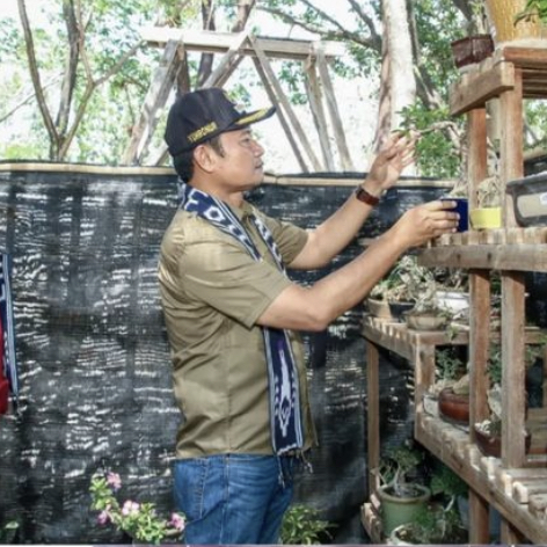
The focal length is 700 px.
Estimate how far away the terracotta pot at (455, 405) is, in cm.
223.8
